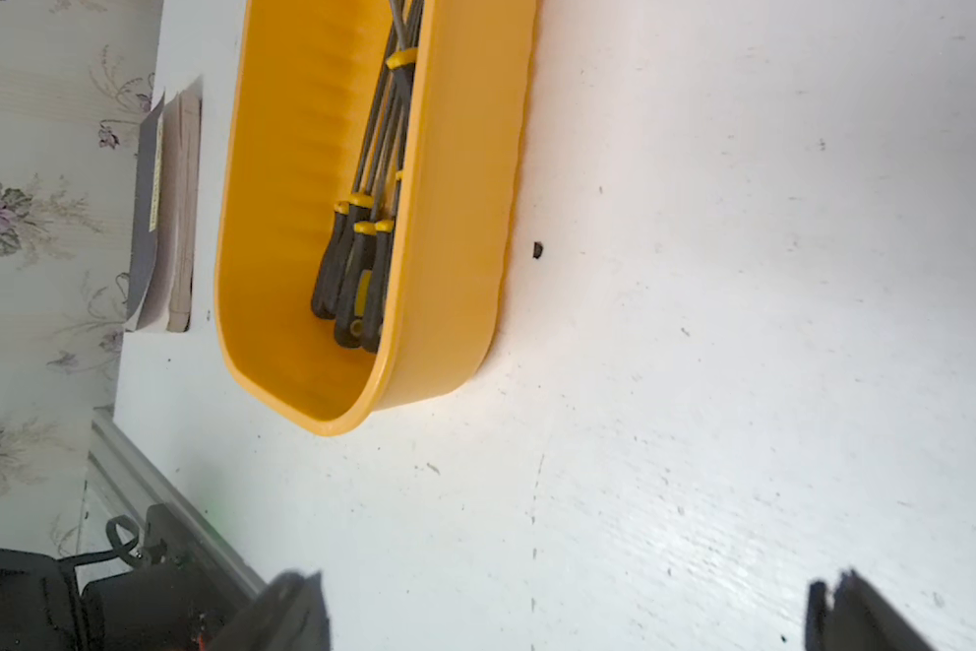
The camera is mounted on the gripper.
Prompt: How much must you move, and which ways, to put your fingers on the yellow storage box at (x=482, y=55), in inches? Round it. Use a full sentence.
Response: The end effector reaches the yellow storage box at (x=482, y=55) with its fingertips after moving 1 in to the left, 1 in up and 8 in forward.

